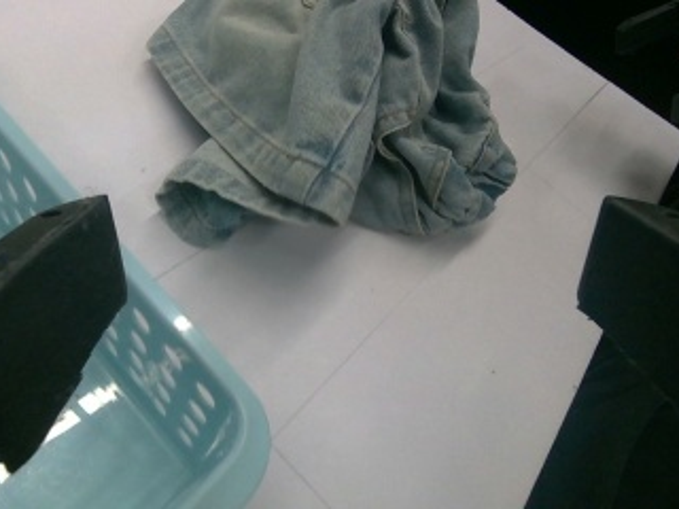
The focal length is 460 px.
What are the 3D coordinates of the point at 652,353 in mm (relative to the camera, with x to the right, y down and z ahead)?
(51, 16, 76)

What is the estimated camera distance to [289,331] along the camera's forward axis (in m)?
0.229

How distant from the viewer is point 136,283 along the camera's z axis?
0.130m

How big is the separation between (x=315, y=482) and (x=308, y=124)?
156 millimetres

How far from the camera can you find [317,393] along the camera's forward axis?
21.6 centimetres

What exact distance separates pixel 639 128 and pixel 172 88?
47.2 centimetres

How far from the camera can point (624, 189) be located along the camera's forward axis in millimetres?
417

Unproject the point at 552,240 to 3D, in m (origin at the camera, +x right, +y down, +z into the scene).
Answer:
(0.156, -0.010, 0.343)

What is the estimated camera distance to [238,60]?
0.815 ft

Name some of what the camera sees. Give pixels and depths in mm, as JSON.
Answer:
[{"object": "garment", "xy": [340, 128], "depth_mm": 205}]

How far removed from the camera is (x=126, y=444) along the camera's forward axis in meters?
0.176

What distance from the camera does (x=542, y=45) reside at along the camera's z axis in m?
0.527

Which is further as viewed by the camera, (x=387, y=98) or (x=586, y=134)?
(x=586, y=134)

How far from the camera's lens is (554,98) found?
46.8cm

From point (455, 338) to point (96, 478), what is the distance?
18.6 cm

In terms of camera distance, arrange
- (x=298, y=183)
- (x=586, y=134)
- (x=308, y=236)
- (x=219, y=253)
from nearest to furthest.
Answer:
(x=298, y=183) < (x=219, y=253) < (x=308, y=236) < (x=586, y=134)

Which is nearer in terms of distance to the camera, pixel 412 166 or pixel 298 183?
pixel 298 183

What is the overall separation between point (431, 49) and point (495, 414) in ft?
0.653
